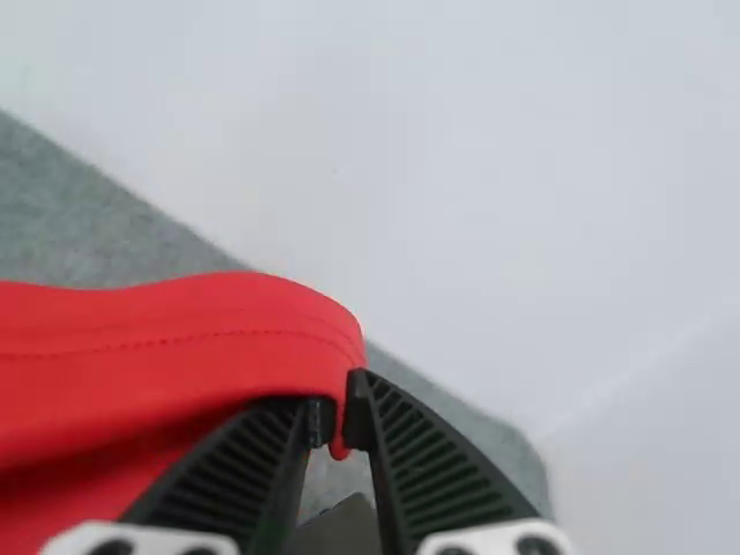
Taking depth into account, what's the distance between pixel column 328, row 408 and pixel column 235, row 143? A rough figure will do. Estimated: 36 cm.
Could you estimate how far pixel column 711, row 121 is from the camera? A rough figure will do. 44 cm, roughly.
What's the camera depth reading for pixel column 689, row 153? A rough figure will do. Maybe 46 cm.
